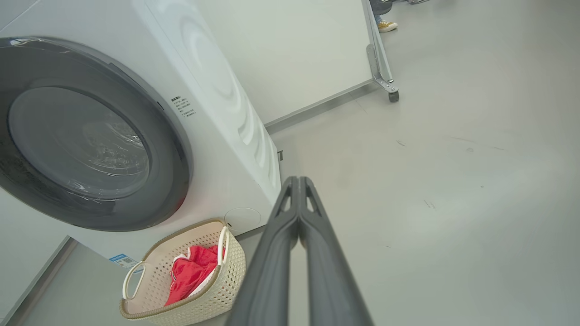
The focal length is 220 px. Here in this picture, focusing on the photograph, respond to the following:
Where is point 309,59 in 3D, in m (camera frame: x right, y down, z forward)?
(0.091, -0.558, 1.014)

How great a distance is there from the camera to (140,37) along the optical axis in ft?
1.275

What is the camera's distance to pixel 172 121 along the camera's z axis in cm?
46.4

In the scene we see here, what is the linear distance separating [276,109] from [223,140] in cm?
68.4

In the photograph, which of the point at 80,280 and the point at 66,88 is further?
the point at 80,280

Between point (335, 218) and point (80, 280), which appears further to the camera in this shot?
point (80, 280)

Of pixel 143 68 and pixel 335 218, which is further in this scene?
pixel 335 218

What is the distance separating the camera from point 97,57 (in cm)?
37.4

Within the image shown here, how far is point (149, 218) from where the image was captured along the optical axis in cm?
58.5

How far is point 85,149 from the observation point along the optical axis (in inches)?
21.81

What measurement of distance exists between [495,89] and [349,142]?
555 millimetres

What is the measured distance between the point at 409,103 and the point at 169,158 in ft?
3.090

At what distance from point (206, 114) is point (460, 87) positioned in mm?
982

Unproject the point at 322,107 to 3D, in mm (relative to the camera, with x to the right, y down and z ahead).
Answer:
(186, -411, 1240)

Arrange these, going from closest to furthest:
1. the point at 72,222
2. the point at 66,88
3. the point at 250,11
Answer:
1. the point at 66,88
2. the point at 72,222
3. the point at 250,11

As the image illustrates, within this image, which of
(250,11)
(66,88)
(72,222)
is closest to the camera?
(66,88)

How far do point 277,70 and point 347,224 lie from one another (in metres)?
0.788

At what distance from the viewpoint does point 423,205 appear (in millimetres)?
574

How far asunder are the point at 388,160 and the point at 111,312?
1.096 metres

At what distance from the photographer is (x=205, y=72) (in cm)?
55.8

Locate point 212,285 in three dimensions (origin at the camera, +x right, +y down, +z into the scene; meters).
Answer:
(-0.172, 0.233, 0.494)

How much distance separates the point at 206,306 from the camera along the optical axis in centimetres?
52.1

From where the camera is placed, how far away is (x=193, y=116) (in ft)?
1.593
